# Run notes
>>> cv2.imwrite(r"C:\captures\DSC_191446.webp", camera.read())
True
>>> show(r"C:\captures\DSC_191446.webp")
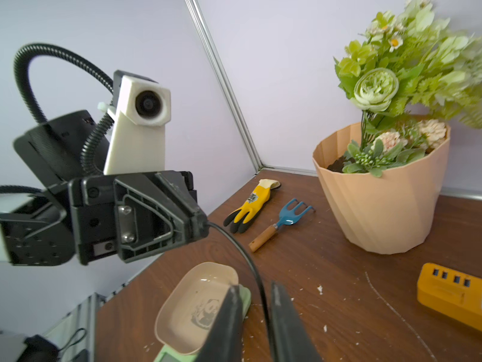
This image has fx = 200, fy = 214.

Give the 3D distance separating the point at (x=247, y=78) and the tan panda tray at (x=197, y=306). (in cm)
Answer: 65.6
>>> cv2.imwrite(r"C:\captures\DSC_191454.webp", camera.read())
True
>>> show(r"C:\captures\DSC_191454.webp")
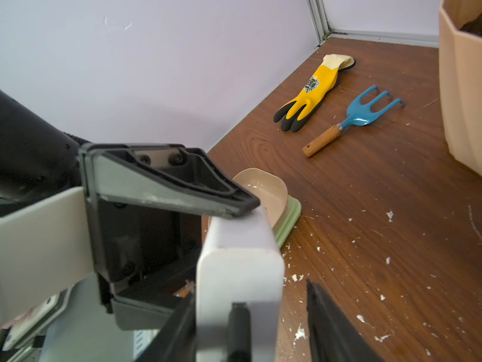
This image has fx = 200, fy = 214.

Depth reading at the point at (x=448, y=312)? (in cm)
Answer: 20.7
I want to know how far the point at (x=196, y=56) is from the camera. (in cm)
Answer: 57.4
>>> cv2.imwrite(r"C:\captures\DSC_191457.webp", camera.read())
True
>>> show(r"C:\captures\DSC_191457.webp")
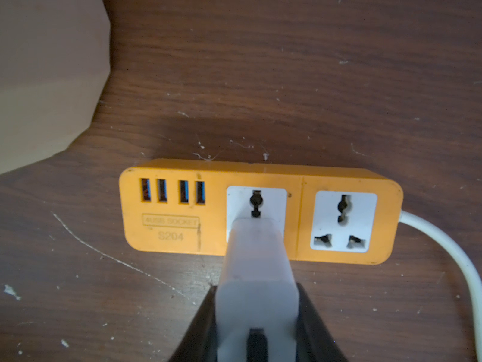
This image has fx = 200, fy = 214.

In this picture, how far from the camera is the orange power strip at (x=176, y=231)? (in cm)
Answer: 12.1
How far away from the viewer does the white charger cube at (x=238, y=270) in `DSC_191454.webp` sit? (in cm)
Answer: 6.5
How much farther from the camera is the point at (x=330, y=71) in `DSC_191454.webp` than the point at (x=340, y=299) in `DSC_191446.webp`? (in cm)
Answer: 14.3
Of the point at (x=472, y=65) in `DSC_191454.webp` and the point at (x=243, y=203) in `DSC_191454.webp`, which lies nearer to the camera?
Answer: point at (x=243, y=203) in `DSC_191454.webp`
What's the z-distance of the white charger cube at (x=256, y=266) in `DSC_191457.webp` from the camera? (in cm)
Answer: 7.3
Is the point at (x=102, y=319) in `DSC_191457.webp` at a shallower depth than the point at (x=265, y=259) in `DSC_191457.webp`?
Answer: No
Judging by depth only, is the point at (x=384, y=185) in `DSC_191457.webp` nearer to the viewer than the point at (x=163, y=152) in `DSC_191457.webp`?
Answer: Yes
